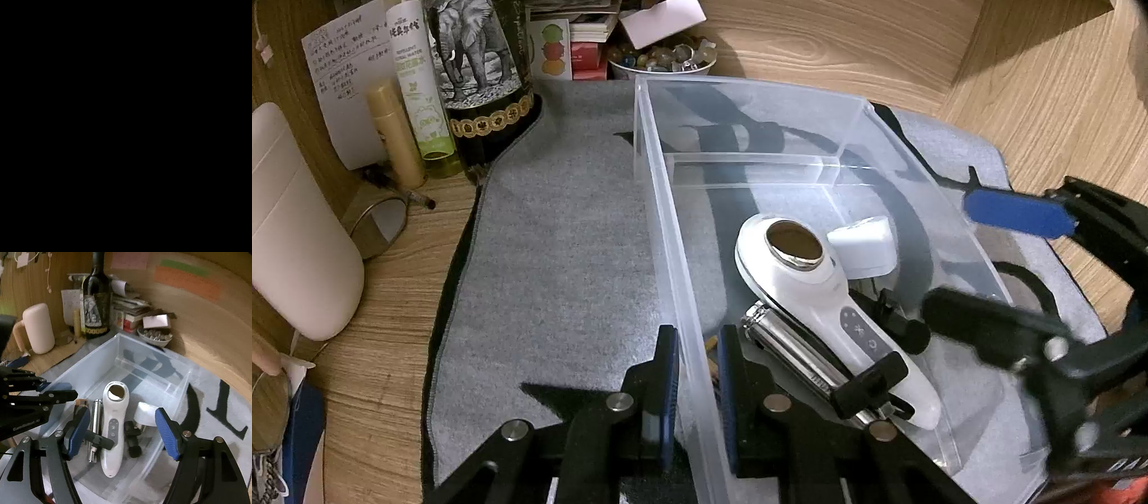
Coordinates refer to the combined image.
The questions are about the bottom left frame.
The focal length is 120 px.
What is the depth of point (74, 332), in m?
0.398
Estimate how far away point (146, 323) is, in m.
0.308
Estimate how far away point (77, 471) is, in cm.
13.1
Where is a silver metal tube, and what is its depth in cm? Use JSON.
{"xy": [96, 422], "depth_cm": 17.1}
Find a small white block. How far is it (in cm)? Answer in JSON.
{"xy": [145, 413], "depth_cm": 16.6}
